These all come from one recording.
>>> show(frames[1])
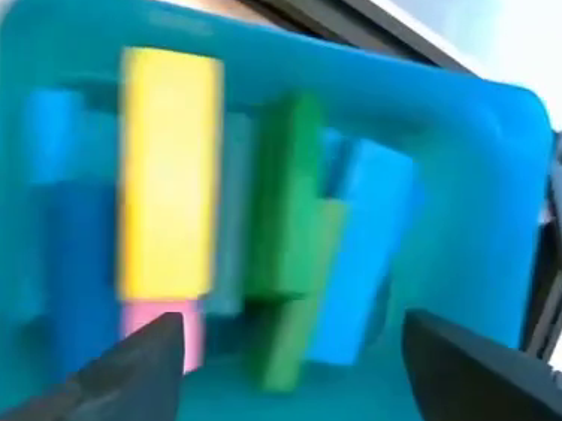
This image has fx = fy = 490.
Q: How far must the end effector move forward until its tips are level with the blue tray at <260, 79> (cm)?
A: about 7.5 cm
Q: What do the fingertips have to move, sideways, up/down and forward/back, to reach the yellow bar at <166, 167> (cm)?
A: 3.4 cm left / 3.0 cm up / 4.9 cm forward
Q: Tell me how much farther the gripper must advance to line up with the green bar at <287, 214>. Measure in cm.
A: about 6.8 cm
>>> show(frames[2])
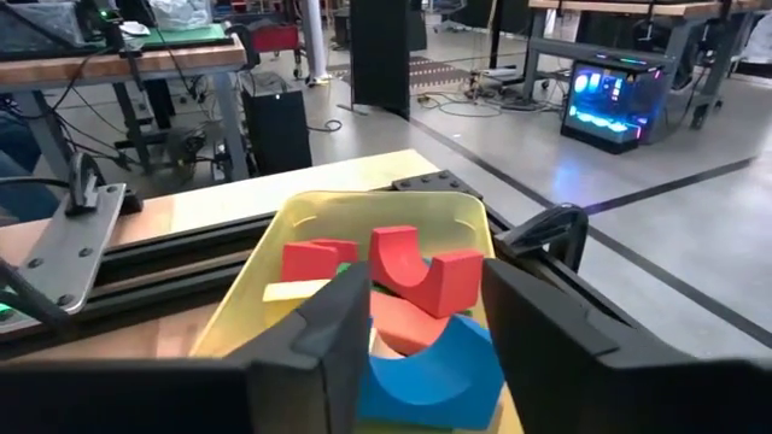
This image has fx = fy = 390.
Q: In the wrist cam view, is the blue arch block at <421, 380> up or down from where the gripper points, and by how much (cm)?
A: 4.1 cm down
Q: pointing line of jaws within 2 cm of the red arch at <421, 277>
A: no
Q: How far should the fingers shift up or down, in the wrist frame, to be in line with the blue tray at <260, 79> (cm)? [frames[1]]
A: 5.5 cm up
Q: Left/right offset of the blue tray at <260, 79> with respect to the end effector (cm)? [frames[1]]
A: 0.5 cm left
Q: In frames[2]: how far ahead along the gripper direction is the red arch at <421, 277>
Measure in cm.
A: about 8.3 cm
